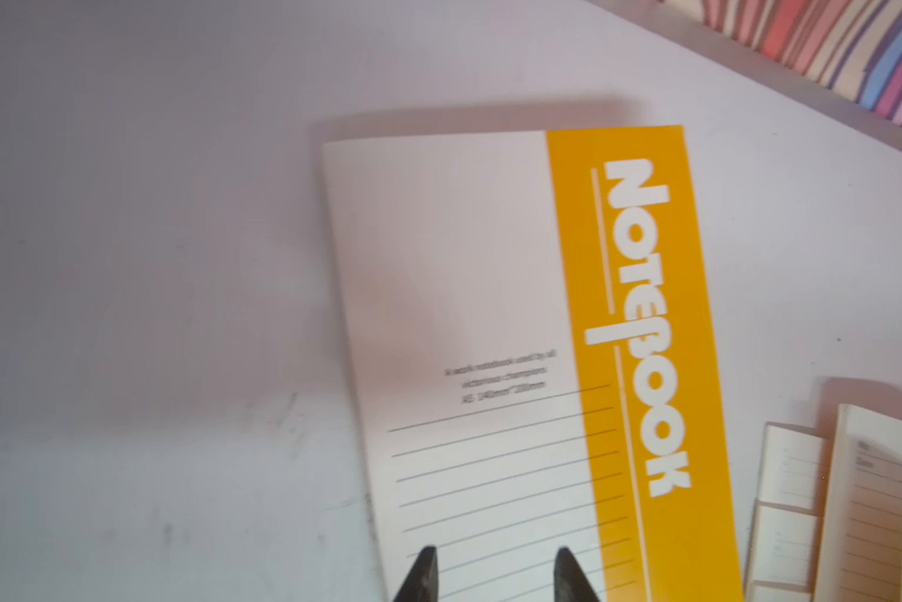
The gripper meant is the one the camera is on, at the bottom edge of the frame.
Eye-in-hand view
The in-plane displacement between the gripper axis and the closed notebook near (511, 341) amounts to 0.7 centimeters to the right and 2.0 centimeters up.
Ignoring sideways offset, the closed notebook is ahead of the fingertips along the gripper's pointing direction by 7.7 centimeters.
